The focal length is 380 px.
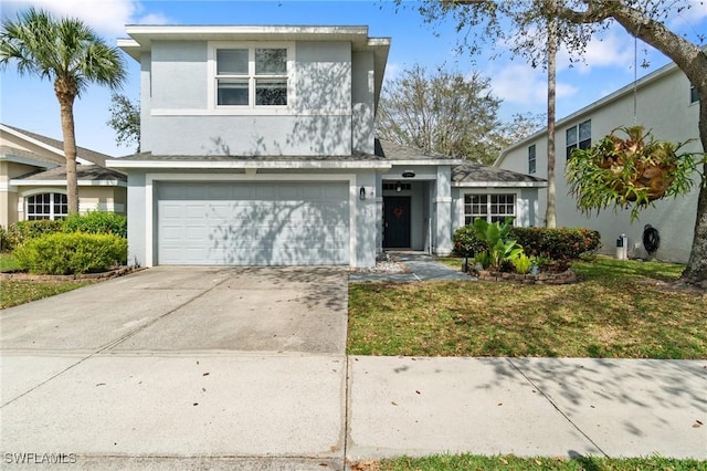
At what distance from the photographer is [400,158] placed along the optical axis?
14211 mm

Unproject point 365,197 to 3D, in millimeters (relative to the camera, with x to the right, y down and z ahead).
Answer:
(317, -1043, 10336)

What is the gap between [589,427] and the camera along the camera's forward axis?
305cm

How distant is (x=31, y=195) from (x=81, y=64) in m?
6.57

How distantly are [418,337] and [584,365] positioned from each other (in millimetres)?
1924

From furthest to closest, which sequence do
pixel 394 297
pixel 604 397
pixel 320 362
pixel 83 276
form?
pixel 83 276 → pixel 394 297 → pixel 320 362 → pixel 604 397

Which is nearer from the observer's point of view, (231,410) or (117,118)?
(231,410)

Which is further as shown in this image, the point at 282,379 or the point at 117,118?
the point at 117,118

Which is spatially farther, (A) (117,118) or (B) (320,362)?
(A) (117,118)

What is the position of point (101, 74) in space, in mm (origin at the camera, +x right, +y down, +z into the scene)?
(-8443, -5376, 12633)

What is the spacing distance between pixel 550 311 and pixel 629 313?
1.17 metres

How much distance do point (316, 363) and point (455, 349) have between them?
174cm

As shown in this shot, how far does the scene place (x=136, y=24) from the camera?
10242 mm

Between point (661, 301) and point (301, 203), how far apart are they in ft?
27.0

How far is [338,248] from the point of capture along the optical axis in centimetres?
1069

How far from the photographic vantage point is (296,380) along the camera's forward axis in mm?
3803

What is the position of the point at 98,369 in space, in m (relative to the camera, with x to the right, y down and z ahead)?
(-2.71, 1.43, 4.02)

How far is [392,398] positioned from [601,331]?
12.0 feet

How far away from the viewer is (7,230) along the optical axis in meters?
14.8

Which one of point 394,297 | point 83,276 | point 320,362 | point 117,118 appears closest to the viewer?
point 320,362

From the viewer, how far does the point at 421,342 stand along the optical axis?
16.1 ft

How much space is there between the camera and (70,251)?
29.1 feet

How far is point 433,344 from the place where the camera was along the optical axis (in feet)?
15.9
